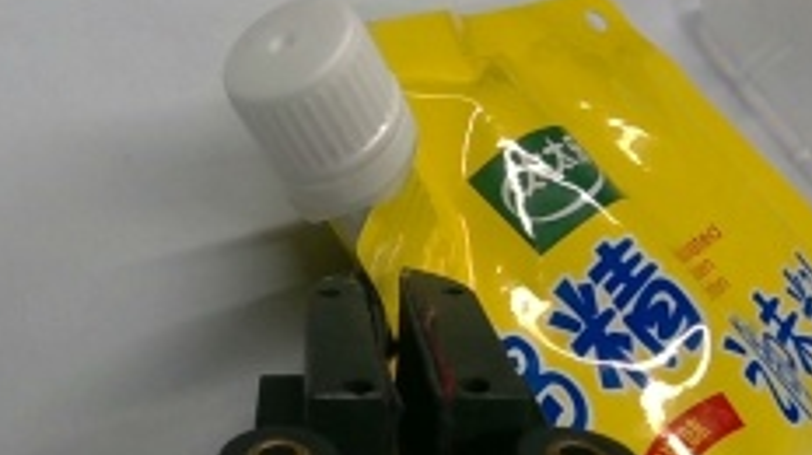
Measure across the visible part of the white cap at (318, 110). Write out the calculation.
Physical span ~ 1.9 cm
Edges: (259, 149), (388, 65)
Span in pixels = sqrt((388 - 259)**2 + (149 - 65)**2) = 154 px
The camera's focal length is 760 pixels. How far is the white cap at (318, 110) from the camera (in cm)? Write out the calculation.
Depth = focal length * physical span / span in pixels = 760 * 1.9 / 154 = 9.4 cm
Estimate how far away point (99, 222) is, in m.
0.118
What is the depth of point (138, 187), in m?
0.124
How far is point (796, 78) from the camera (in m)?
0.201
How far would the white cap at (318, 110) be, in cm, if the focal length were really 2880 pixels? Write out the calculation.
Depth = focal length * physical span / span in pixels = 2880 * 1.9 / 154 = 35.5 cm
